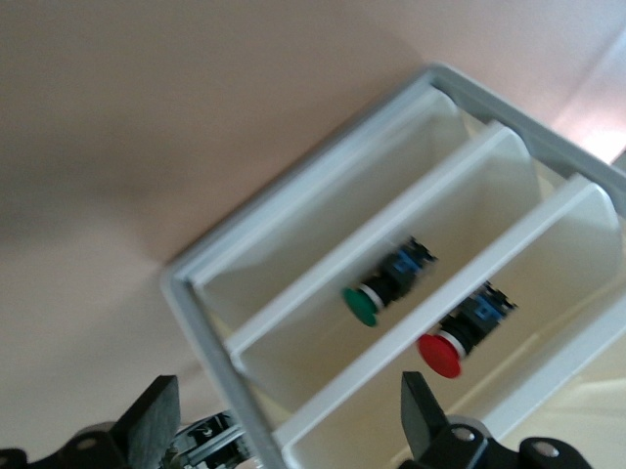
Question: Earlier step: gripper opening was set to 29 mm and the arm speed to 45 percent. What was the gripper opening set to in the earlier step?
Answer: The gripper opening was set to 29 mm.

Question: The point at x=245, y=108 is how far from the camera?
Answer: 23.8 centimetres.

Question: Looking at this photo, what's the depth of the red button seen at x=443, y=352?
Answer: 26.9 centimetres.

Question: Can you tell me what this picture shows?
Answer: A robot gripper is near a pale divided bin, with two push-button parts lying in separate compartments.

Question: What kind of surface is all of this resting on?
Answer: A plain beige surface

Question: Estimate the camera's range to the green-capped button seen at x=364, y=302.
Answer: 30.3 centimetres.

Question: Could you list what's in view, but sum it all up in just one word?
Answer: Hardware

